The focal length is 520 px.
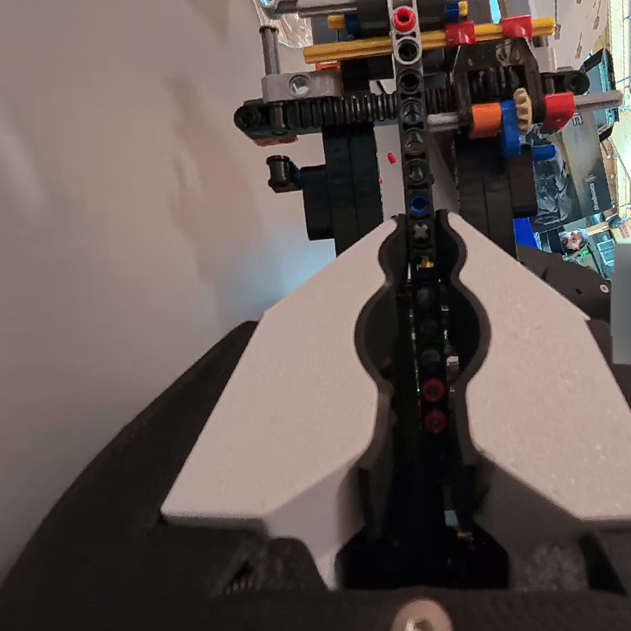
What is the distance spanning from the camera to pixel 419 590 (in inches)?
2.68

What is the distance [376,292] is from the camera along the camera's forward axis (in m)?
0.101

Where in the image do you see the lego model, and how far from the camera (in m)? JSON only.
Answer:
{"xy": [408, 70], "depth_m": 0.131}

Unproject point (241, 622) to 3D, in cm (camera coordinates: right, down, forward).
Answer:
(-0.6, 2.9, 5.5)

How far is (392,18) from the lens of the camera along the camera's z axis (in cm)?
13.3

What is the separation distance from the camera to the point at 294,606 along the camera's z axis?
2.18 inches

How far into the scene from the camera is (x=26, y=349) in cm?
12.3

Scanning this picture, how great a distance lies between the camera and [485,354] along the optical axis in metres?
0.083

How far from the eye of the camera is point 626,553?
55 mm

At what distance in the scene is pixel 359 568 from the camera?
0.146m
